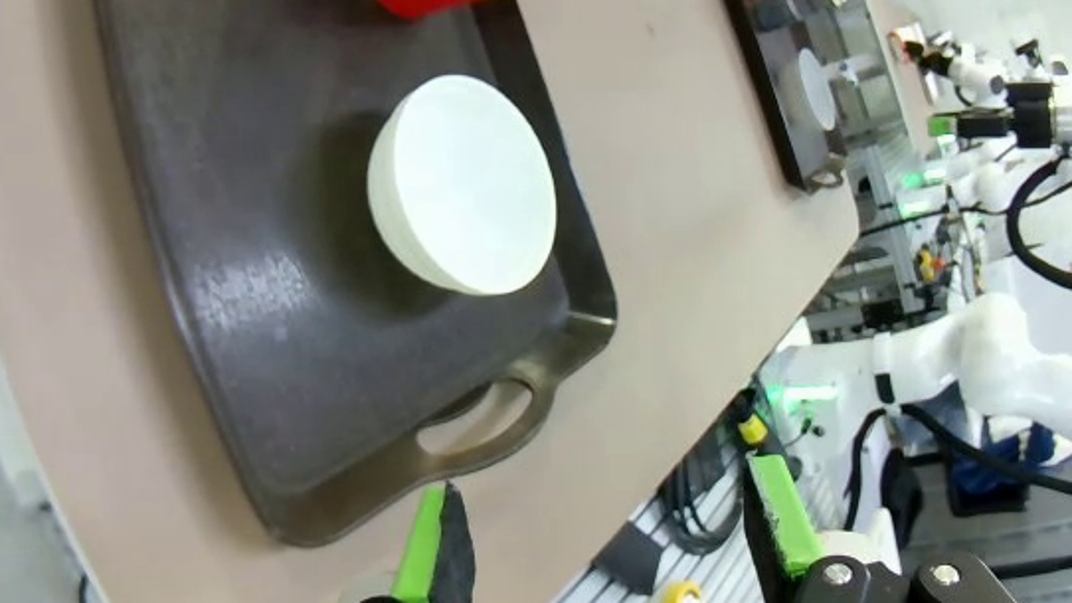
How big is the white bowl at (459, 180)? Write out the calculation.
Real size ≈ 11.2 cm
Edges: (461, 76), (461, 293)
Size in the image = 293 - 76 = 217 px
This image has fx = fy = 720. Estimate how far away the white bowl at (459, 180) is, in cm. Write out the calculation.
Distance = focal length × real size / size in the image = 720 × 11.2 / 217 = 37.2 cm
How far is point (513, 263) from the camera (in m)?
0.37
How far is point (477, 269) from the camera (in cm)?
34.7
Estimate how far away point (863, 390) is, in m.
1.10
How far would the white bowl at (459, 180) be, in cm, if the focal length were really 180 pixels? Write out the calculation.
Distance = focal length × real size / size in the image = 180 × 11.2 / 217 = 9.3 cm
